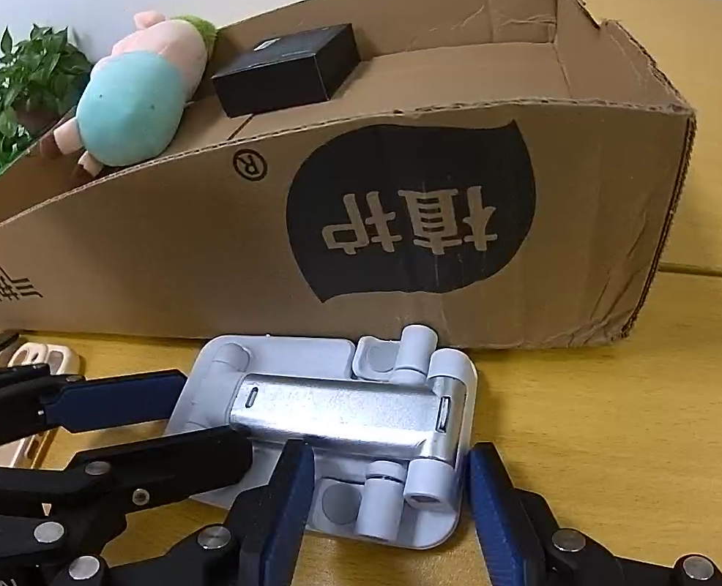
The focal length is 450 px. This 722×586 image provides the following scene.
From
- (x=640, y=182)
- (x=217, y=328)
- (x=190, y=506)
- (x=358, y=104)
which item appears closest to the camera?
(x=640, y=182)

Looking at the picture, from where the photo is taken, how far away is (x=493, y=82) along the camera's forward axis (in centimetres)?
28.0

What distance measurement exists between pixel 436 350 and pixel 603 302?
54 mm

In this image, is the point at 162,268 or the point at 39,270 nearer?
the point at 162,268

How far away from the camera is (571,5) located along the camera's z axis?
21.9 centimetres

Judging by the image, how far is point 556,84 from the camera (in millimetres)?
259

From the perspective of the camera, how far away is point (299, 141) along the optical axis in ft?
0.323

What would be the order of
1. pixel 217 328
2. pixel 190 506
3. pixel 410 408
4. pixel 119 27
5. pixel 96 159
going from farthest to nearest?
pixel 119 27, pixel 96 159, pixel 217 328, pixel 190 506, pixel 410 408

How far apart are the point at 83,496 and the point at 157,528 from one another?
64mm

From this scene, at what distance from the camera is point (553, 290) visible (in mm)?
111

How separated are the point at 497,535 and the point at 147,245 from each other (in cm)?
13.4

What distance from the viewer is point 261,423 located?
0.124 metres

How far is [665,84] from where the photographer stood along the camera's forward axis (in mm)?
81

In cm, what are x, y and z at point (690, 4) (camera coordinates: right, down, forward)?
(48.5, -46.3, 44.1)

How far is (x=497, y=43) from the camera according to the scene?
339mm

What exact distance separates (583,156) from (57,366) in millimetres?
253

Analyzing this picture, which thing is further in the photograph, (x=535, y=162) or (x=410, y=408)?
(x=410, y=408)

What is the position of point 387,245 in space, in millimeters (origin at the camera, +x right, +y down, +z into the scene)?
(7, -12, 116)

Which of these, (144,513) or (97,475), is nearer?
(97,475)

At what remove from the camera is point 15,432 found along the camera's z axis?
11.9 centimetres

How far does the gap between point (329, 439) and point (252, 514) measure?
0.037 m

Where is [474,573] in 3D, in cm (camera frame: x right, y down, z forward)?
(2.9, 7.3, 9.9)

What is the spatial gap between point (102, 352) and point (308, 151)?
176 millimetres
